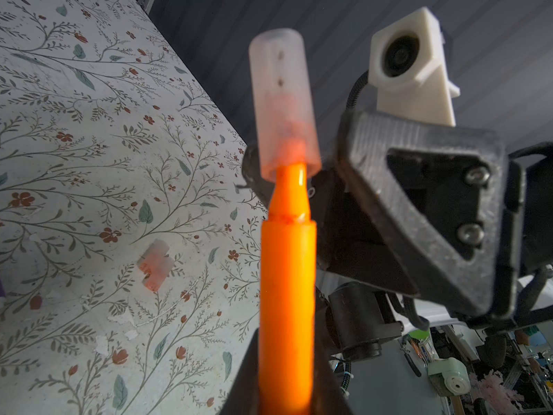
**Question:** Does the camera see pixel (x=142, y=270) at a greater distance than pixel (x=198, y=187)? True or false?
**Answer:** False

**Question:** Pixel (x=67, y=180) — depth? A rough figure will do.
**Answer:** 259 millimetres

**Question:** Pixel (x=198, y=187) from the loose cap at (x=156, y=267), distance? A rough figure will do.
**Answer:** 147 millimetres

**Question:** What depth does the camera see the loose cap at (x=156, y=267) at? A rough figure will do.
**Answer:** 278 millimetres

